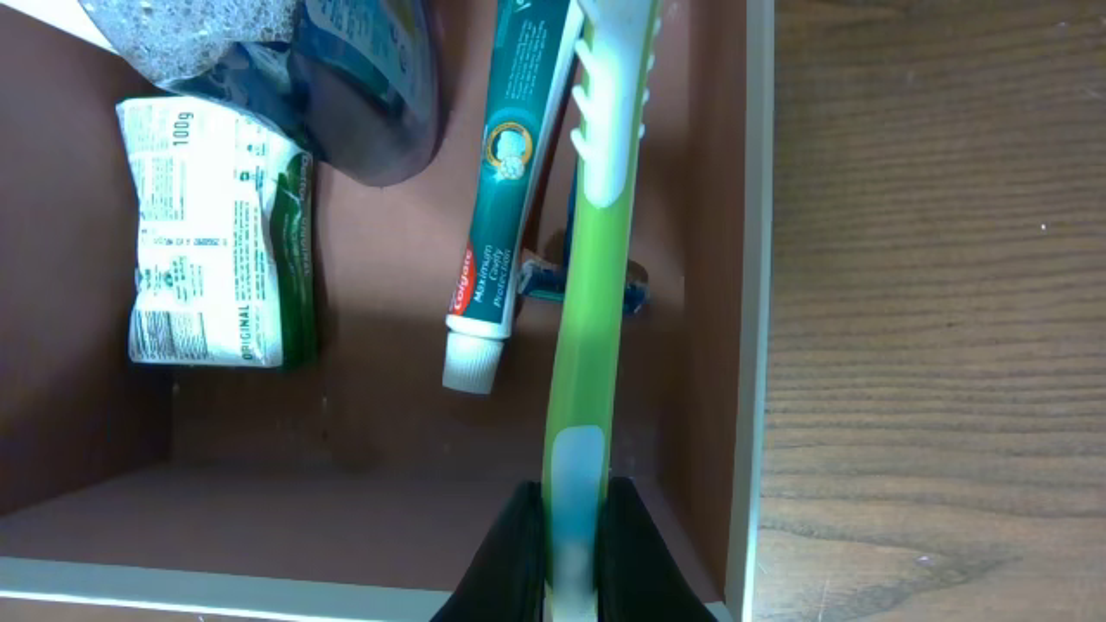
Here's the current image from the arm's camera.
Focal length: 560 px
the cap width ... 16 millimetres
far object the container at pixel column 247, row 493 vs the toothbrush ... The container
line length the container at pixel column 247, row 493 to the toothbrush at pixel column 609, row 26 ... 171 millimetres
the cap range from camera ... 174 millimetres
